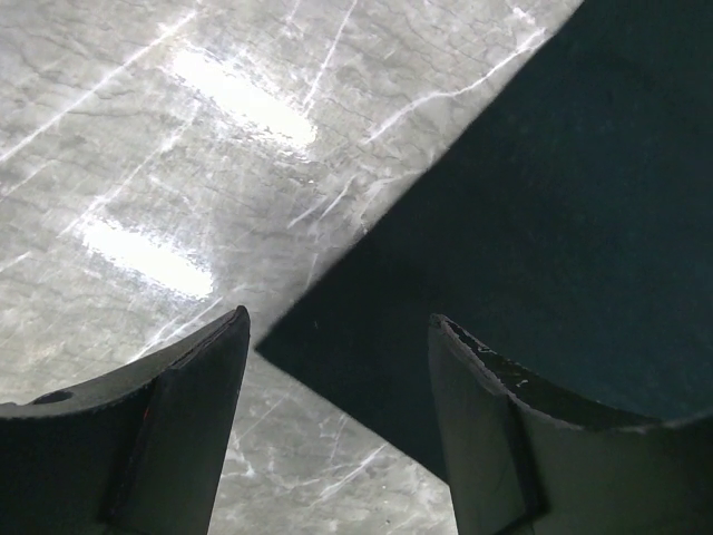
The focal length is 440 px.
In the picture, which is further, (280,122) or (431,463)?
(431,463)

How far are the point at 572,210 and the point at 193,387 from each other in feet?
0.741

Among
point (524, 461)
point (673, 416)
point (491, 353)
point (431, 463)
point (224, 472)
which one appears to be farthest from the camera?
point (673, 416)

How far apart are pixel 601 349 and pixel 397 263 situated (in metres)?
0.147

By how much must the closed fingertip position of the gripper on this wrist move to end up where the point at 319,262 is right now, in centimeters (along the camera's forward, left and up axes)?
(7.5, 1.2, 2.2)

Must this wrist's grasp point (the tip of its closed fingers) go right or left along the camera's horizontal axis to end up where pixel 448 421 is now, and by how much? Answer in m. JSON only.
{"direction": "right", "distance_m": 0.032}

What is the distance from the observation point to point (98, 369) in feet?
0.704

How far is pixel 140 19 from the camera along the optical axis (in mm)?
186

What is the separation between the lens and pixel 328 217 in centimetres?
22.1

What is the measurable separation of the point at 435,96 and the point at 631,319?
18.5cm

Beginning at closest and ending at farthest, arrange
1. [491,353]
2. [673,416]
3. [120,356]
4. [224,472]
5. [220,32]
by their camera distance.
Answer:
[491,353], [220,32], [120,356], [224,472], [673,416]

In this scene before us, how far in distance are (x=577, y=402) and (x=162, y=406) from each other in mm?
78

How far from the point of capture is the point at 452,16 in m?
0.212

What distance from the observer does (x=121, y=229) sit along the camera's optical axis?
203 millimetres

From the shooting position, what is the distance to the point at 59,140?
0.190 meters

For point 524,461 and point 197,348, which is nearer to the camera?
point 524,461

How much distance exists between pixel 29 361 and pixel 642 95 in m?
0.347

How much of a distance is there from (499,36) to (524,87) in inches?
1.12

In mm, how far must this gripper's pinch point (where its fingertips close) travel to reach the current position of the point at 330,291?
81

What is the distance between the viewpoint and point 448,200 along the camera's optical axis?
0.231m

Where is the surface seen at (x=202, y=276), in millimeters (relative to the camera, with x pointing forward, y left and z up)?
(215, 75, -3)

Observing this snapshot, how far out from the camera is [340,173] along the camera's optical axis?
217 mm

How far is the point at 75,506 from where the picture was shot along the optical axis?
0.064 m

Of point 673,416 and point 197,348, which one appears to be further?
point 673,416

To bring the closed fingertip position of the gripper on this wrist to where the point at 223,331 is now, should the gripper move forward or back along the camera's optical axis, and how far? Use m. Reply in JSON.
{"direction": "back", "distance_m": 0.027}

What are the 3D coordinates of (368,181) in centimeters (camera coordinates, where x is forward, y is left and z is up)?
(22.1, -0.7, 4.5)

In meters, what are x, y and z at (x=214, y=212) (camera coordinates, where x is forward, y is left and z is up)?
(0.209, 0.068, 0.028)
